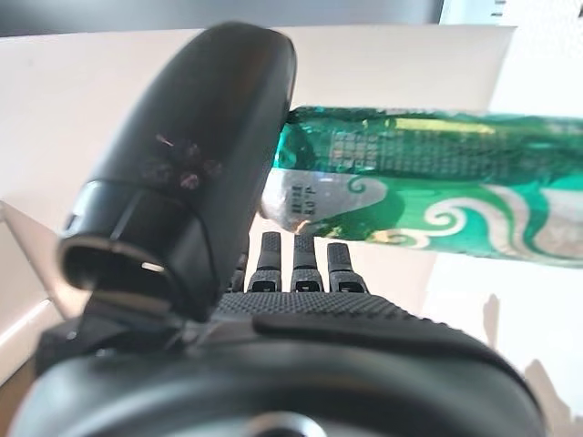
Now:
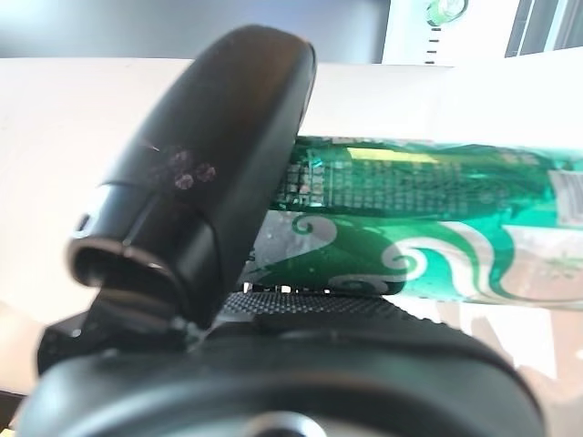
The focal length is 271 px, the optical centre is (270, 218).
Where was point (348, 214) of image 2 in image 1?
[398, 177]
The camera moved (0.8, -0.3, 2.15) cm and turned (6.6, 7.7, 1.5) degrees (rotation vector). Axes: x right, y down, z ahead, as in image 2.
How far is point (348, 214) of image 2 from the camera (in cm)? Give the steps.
Same point in image 1: (398, 177)
Lens distortion: small
Without the rotation = (398, 177) rotated by (-6.6, -7.7, -1.5) degrees = (354, 207)
Shift in y = 207 - 214 = -7 px, too small to triangulate
Depth ~ 8.0 cm
